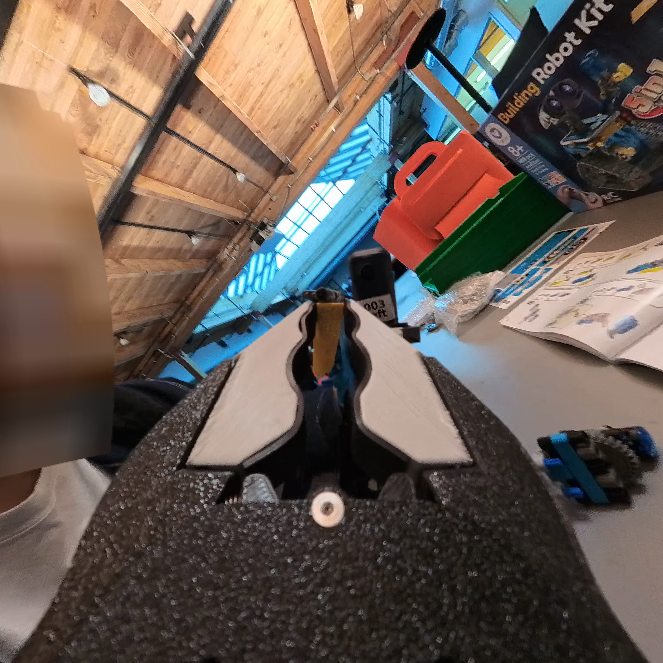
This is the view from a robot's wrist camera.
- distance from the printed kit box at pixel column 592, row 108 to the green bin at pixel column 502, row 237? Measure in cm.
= 23.9
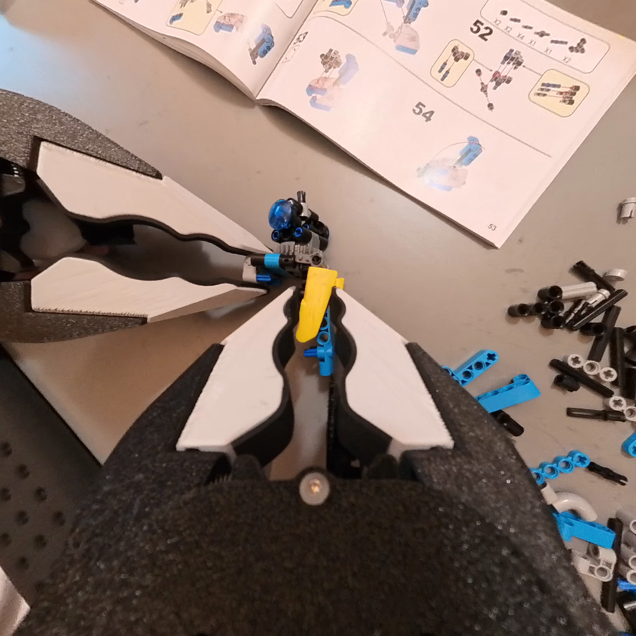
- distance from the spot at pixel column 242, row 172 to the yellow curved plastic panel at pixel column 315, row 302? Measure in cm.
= 11.8
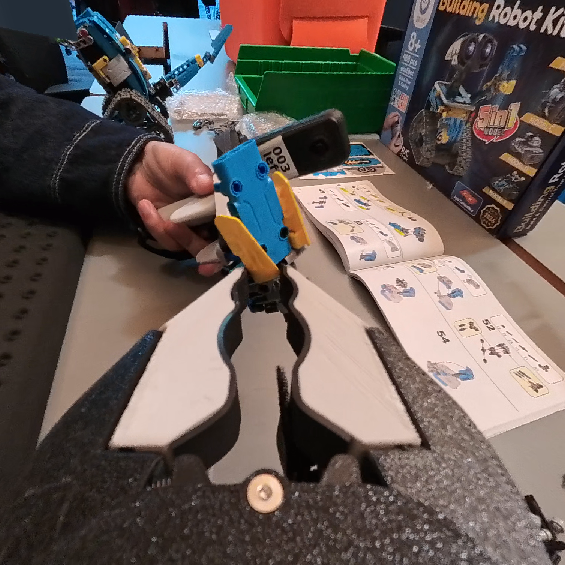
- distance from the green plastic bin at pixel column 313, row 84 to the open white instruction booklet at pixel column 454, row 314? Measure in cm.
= 45.4
